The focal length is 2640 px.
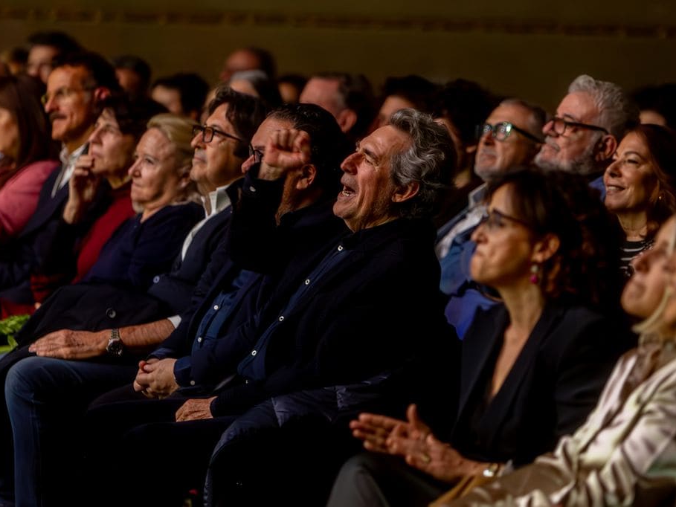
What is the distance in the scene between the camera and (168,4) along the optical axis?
16.5m

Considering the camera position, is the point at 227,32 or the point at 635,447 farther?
the point at 227,32

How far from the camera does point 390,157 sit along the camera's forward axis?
24.3 ft

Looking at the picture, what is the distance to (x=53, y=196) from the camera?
10307mm

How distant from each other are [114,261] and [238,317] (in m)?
1.50

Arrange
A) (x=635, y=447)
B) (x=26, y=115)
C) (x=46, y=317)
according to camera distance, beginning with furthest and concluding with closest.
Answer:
(x=26, y=115) → (x=46, y=317) → (x=635, y=447)

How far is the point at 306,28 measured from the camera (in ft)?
53.8

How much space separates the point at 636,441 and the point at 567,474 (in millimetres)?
210

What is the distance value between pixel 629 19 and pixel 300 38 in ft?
6.98

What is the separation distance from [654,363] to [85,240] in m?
5.10

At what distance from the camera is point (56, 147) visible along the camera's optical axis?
1154 centimetres

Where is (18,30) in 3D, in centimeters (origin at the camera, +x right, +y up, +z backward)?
(-200, 140, -1651)

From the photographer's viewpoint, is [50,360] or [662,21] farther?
[662,21]

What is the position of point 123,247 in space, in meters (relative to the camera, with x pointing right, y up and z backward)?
(-0.75, 0.02, -9.23)

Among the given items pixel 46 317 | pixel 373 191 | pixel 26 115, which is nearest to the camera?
pixel 373 191

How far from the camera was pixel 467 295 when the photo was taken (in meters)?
8.64

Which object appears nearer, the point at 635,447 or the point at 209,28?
the point at 635,447

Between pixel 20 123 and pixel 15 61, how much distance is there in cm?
408

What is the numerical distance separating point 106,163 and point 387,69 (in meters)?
6.36

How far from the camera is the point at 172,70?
16.5m

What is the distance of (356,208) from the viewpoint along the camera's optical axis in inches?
288

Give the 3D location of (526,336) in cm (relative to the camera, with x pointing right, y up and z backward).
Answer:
(42, -18, -585)

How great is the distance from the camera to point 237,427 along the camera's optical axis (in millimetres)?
6620
